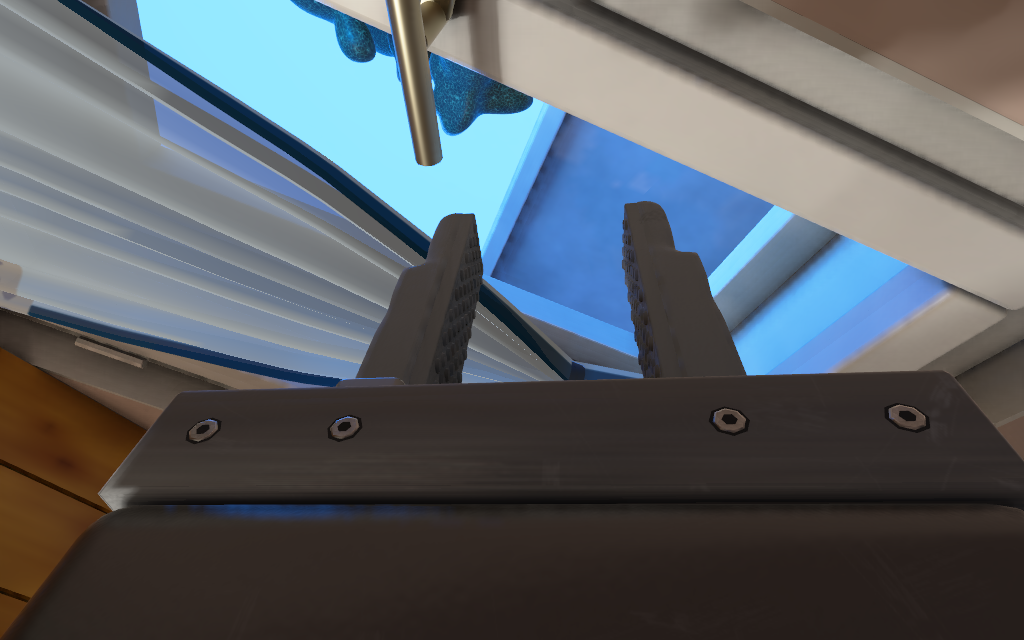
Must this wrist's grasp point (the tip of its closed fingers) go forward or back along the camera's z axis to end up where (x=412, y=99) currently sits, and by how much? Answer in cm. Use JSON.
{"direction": "forward", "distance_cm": 5.6}

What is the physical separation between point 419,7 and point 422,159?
0.059 meters

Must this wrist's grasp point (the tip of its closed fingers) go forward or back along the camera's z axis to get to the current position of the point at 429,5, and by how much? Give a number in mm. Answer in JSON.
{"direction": "forward", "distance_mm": 57}

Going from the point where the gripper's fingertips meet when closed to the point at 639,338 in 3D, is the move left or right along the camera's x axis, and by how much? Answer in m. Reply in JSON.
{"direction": "right", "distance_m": 0.018}

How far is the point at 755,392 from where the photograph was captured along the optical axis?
0.239ft

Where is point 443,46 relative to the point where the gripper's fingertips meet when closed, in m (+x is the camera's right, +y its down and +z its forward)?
(-0.042, -0.098, 0.085)

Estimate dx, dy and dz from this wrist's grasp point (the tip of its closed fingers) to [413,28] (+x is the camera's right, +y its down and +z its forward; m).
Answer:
(-0.047, -0.081, 0.038)

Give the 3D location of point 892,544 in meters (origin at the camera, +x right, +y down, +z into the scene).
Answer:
(0.037, 0.022, 0.054)

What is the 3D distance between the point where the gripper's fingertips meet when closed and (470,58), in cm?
13.1

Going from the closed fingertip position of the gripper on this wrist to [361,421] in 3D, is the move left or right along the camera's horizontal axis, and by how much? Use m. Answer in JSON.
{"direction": "left", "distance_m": 0.032}

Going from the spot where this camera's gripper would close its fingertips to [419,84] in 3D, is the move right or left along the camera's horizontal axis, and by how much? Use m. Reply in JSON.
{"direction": "left", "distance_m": 0.047}

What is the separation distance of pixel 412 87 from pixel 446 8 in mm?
39

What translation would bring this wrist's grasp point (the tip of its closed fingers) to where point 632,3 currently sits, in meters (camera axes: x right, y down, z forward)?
(0.040, -0.110, 0.072)

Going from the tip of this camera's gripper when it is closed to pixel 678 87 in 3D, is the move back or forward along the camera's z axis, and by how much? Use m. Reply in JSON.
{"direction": "forward", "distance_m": 0.078}

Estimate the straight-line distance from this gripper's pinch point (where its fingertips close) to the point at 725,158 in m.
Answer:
0.141

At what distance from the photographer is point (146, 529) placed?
2.53 inches

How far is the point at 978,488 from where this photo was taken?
0.059m

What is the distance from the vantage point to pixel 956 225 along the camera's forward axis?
261 mm

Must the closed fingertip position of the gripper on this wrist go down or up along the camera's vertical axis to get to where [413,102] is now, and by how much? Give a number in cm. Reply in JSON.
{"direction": "up", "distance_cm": 6.2}
